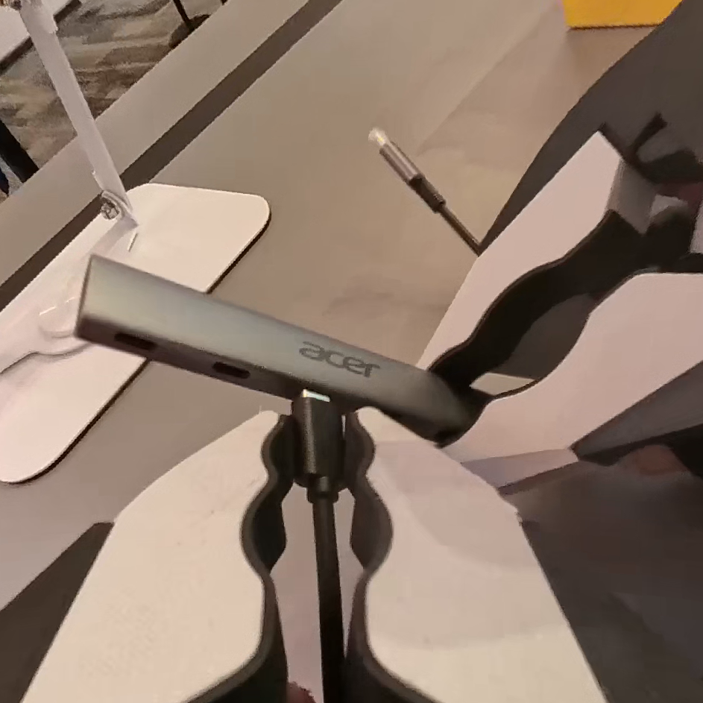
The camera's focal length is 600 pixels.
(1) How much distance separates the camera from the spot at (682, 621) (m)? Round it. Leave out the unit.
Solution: 0.16
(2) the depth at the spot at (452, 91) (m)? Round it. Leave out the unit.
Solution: 0.40
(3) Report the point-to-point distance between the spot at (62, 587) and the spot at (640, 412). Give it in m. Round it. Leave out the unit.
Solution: 0.11
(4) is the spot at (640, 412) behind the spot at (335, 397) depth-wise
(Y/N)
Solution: N
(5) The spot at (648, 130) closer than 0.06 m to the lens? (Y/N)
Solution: N
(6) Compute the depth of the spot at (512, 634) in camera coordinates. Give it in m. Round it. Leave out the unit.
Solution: 0.07
